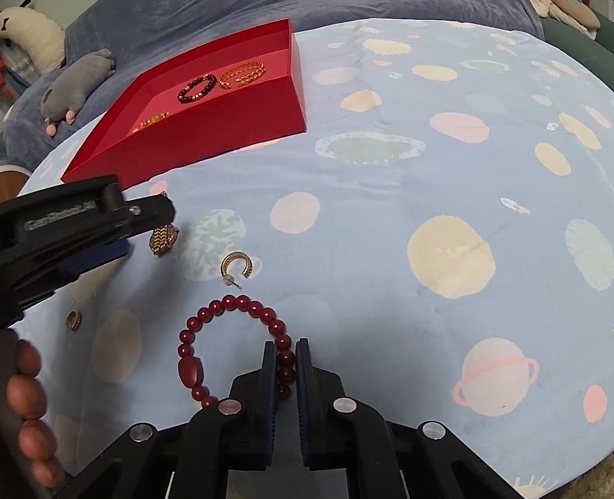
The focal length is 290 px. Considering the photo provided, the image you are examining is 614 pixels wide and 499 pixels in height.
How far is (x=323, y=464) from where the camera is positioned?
0.06 meters

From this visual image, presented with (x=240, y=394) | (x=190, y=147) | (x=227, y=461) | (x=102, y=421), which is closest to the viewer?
(x=227, y=461)

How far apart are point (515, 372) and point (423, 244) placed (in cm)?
7.8

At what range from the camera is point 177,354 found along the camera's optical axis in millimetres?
133

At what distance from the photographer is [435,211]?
0.15m

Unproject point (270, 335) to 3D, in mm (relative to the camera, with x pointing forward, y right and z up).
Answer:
(128, -17, -40)

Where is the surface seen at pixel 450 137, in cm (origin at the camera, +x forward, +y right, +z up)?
(17.5, 10.1, 8.1)

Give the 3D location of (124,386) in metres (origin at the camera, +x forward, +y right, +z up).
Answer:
(0.128, -0.105, -0.077)

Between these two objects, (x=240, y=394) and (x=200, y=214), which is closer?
(x=240, y=394)

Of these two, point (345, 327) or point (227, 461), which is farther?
point (345, 327)

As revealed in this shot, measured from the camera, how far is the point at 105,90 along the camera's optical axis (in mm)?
780

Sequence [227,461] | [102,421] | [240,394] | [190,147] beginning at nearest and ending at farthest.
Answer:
[227,461], [240,394], [102,421], [190,147]

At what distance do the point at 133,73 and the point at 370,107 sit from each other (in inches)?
40.44

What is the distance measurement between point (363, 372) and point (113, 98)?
1138mm

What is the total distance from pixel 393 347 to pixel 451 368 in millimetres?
28

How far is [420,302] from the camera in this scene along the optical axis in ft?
0.40

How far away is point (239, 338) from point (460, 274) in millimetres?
111

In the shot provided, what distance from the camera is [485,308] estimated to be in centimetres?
11.3

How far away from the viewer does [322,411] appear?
0.07m

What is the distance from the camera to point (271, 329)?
0.416ft

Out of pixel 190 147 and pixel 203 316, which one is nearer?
pixel 203 316

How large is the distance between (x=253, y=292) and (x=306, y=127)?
0.435ft

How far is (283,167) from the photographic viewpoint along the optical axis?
0.19m
